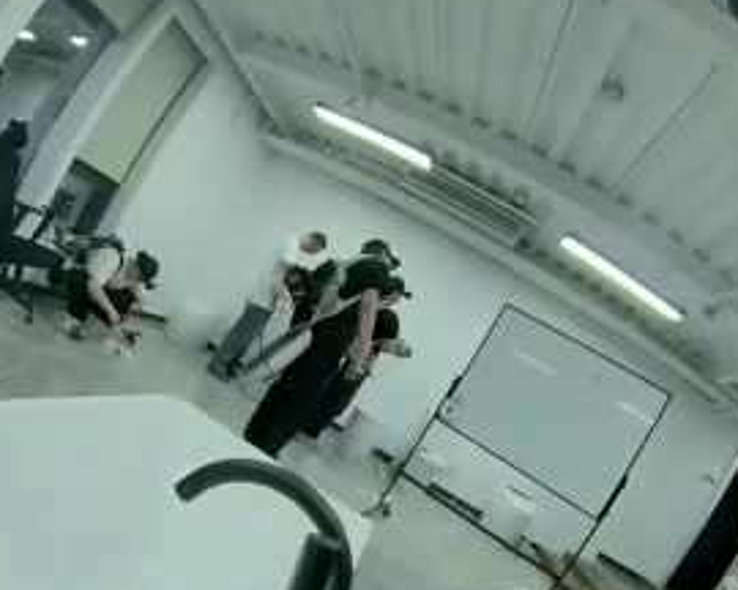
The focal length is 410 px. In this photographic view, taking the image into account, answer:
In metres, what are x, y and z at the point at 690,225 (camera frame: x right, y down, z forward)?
(2.122, -0.578, 2.390)

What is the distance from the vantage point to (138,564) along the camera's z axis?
3.014 ft

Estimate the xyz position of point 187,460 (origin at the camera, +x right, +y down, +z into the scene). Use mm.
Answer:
(-532, 452, 1070)

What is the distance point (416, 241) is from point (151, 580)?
3.907 metres

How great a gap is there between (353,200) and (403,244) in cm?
74.4

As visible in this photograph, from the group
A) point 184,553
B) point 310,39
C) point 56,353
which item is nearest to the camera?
point 184,553

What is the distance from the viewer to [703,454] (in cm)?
348.6

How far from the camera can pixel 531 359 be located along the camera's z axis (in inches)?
93.33

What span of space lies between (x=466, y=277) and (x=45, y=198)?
12.273 feet

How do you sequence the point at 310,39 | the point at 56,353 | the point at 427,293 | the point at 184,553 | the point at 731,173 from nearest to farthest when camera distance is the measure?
the point at 184,553 < the point at 731,173 < the point at 56,353 < the point at 310,39 < the point at 427,293

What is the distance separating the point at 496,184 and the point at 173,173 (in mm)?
2950

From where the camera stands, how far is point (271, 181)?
4810 millimetres

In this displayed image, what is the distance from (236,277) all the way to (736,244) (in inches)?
178.62

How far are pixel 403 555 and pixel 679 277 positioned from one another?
9.461 ft

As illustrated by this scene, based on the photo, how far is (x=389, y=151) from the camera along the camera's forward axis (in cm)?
408.0

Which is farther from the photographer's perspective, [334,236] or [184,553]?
[334,236]

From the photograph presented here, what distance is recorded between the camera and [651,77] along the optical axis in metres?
1.746

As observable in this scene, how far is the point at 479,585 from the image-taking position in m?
2.123

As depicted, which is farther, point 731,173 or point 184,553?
point 731,173

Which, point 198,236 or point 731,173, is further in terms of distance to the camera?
point 198,236

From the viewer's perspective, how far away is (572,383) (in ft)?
7.339

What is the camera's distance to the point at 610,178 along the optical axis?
2.602m

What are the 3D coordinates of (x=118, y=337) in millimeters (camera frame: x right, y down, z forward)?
(-2041, 265, 3130)
